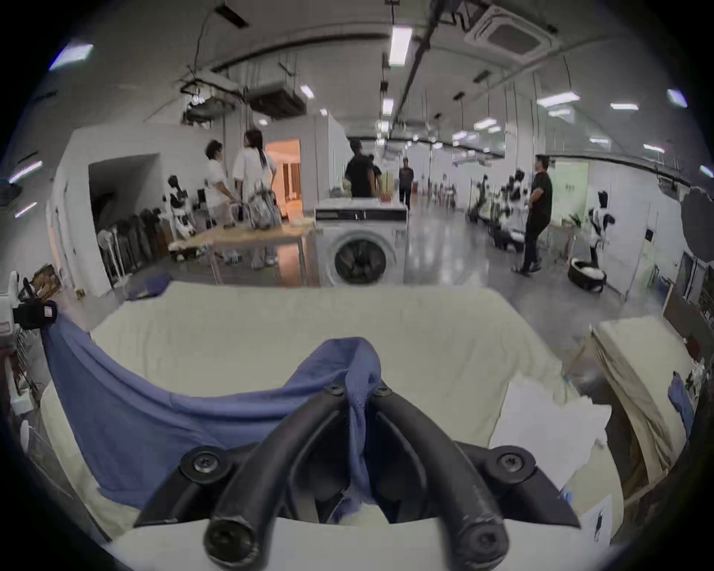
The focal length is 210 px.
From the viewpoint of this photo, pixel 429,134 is 570.4cm away.
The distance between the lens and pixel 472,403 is 39.5cm.
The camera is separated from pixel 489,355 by 52.1cm.
